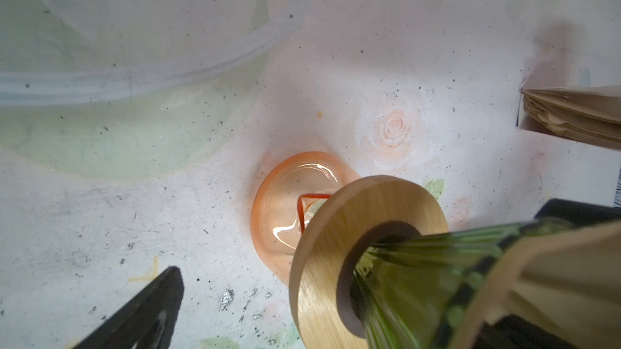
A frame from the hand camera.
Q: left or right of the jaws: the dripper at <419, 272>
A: That's right.
